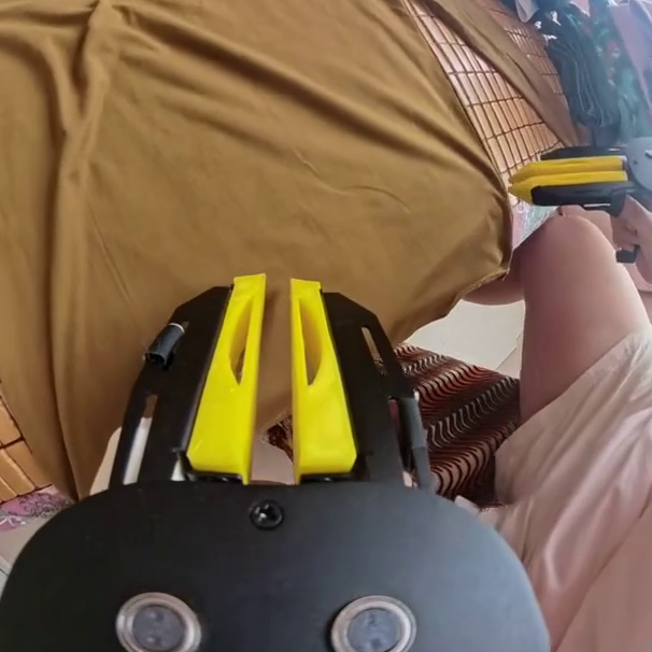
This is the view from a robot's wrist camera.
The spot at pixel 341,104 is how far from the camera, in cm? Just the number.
21
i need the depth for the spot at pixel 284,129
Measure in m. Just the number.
0.19
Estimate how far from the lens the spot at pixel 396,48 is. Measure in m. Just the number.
0.23
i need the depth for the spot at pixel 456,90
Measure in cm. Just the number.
27
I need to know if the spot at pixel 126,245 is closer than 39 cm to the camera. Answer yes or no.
Yes.
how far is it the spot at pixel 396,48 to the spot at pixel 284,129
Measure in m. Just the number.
0.18
